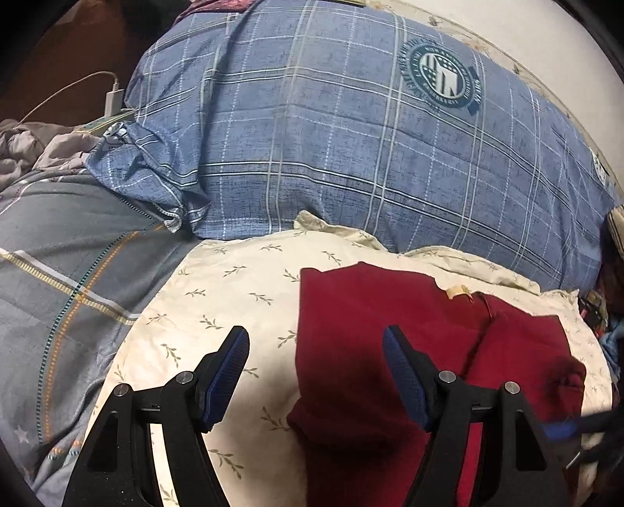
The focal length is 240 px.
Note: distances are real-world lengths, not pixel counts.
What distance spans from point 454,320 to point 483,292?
0.409 ft

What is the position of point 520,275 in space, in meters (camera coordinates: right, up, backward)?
(0.398, -0.018, -0.337)

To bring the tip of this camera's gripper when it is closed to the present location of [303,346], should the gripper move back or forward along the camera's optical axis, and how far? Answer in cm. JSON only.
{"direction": "forward", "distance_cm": 4.7}

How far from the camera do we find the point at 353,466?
116 mm

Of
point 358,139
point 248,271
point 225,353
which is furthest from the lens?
point 358,139

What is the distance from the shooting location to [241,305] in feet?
0.715

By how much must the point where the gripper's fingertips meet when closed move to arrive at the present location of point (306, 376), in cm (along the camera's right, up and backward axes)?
(-0.6, -4.4, -3.0)

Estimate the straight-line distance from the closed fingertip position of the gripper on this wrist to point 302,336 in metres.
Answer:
0.057

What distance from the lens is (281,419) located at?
0.144 m

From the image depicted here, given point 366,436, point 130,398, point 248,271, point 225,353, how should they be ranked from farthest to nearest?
1. point 248,271
2. point 366,436
3. point 225,353
4. point 130,398

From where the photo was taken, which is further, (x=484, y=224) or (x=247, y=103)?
(x=484, y=224)

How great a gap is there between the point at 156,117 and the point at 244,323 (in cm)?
35.8

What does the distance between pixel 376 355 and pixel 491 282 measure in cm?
30.1

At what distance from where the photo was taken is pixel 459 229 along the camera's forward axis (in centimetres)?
32.4

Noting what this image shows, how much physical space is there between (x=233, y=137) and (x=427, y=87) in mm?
302

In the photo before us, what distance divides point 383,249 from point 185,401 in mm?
325

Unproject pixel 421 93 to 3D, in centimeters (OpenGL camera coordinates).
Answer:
(15.9, 25.7, -26.5)

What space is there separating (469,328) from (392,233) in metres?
0.173

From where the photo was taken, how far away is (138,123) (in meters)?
0.264

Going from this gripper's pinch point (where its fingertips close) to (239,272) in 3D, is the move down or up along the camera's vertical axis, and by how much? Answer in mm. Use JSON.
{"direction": "up", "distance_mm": 28}

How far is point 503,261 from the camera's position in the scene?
0.337 m

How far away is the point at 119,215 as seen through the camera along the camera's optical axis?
21.8 cm

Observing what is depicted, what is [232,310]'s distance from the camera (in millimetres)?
212

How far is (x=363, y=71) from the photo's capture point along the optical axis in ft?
0.852

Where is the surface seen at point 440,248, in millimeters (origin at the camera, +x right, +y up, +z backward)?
(194, 28, -335)

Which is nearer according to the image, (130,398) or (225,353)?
(130,398)
